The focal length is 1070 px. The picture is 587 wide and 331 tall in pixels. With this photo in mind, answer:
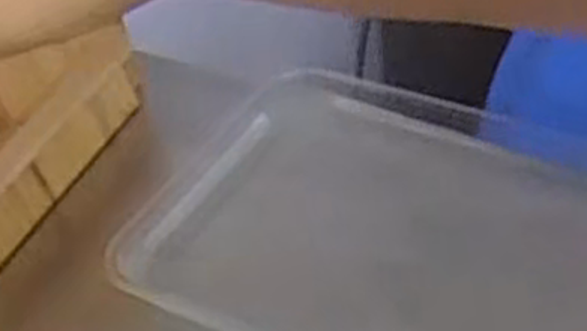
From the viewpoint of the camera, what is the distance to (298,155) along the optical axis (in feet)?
3.061

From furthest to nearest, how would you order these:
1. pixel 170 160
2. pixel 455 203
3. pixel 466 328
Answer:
pixel 170 160 > pixel 455 203 > pixel 466 328

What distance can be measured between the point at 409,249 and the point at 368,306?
6.8 cm

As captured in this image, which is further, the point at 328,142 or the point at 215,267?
the point at 328,142

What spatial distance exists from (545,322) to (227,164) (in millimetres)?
311

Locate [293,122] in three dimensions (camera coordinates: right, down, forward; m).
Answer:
(0.000, -0.038, 0.951)

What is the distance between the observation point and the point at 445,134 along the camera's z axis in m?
0.921

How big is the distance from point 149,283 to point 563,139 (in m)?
0.361

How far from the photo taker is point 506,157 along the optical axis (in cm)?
90.1

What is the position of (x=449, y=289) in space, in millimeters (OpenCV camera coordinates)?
(119, 94, 811)

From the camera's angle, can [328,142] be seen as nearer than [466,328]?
No

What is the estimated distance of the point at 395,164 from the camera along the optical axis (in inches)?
36.04

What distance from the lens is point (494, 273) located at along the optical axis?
818 mm

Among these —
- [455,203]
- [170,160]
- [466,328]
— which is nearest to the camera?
[466,328]

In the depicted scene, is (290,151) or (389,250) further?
(290,151)

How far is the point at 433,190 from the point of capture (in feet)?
2.923

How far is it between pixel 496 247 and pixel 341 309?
0.442 ft

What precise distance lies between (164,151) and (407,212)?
1.087 ft

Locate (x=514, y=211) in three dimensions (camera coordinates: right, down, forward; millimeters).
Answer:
(178, 37, 861)

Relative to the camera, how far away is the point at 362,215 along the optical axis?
0.882 metres

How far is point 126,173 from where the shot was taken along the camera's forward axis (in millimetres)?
1112

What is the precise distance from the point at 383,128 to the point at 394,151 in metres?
0.025

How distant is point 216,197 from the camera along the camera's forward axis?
0.908 m
